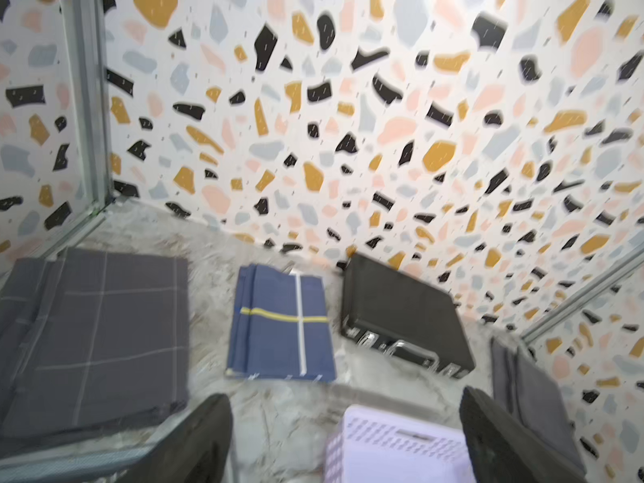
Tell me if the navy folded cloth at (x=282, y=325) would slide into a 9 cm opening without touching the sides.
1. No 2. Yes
1
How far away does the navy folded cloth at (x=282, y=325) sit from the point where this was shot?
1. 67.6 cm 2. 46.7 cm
2
